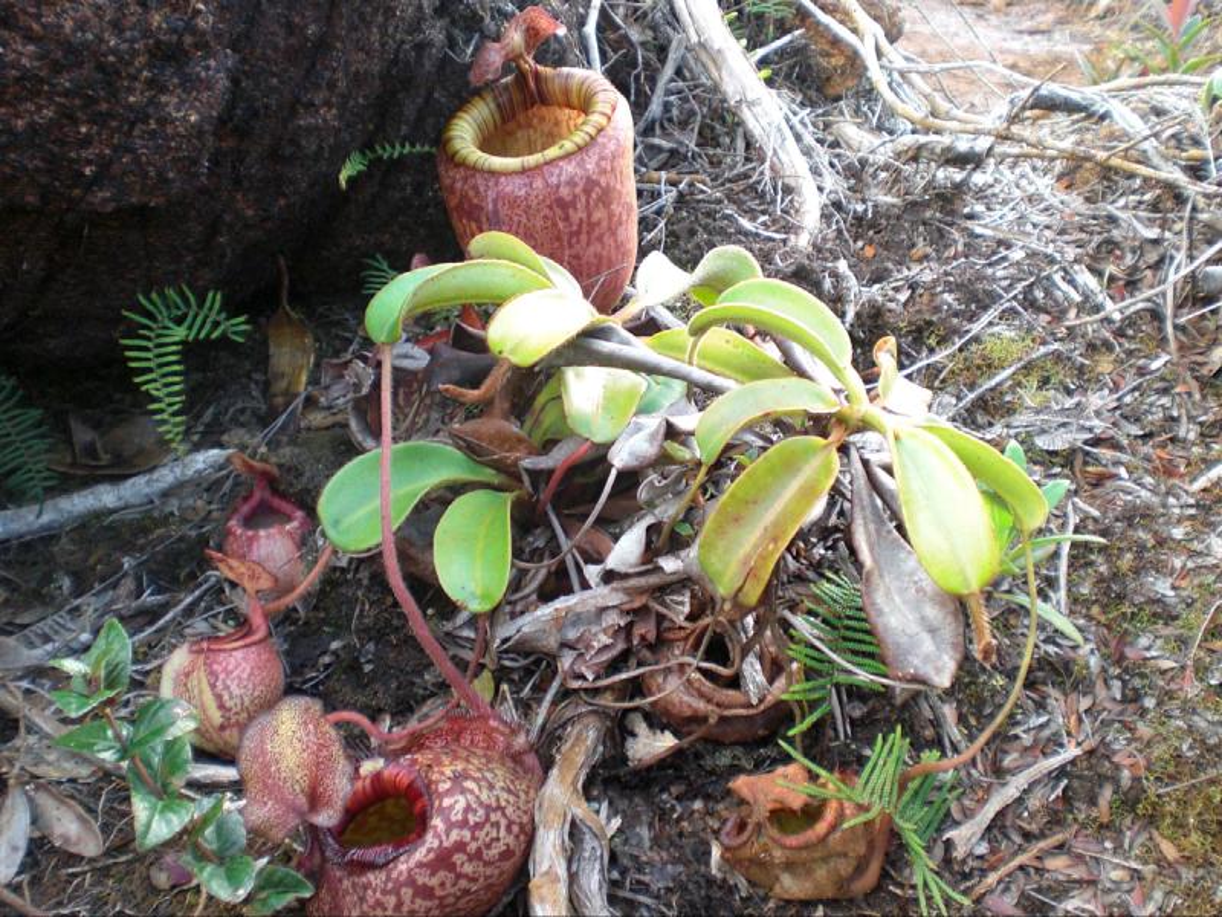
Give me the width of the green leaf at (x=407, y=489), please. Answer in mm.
Maybe 66 mm.
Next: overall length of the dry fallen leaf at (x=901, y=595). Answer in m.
I'd guess 0.186 m.
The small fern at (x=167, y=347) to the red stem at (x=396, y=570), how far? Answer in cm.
Looks like 37.4 cm.
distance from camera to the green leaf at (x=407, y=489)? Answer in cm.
Roughly 114.8 cm.
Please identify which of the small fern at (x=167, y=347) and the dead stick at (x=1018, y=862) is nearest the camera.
Going with the dead stick.
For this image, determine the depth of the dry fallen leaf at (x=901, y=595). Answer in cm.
I'd say 98.8 cm.
